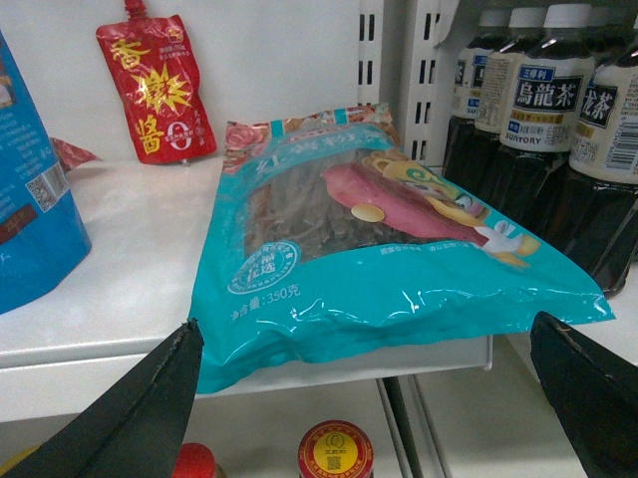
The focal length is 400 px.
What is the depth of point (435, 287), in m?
0.192
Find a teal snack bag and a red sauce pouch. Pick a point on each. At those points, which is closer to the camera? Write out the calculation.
Teal snack bag: pixel (379, 250), depth ≈ 21.2 cm
Red sauce pouch: pixel (156, 90), depth ≈ 43.8 cm
Compare the depths: 21.2 < 43.8
Answer: teal snack bag
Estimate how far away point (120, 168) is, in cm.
46.2
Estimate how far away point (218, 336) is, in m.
0.192
